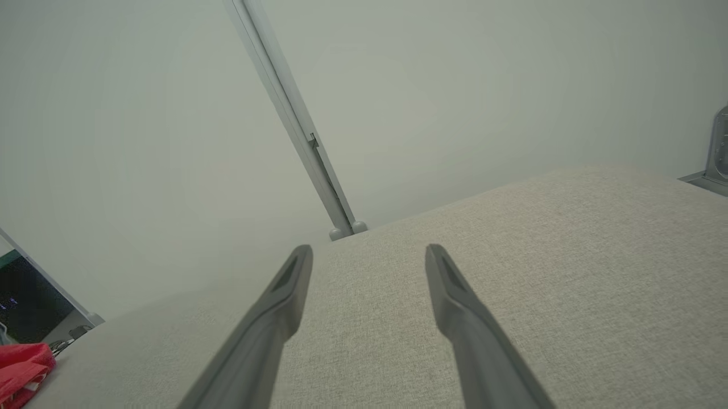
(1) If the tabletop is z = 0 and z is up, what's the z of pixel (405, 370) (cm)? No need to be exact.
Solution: 0
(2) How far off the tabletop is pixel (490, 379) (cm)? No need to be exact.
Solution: 13
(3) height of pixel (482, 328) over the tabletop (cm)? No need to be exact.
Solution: 13
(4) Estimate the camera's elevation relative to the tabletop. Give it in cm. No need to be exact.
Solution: 20
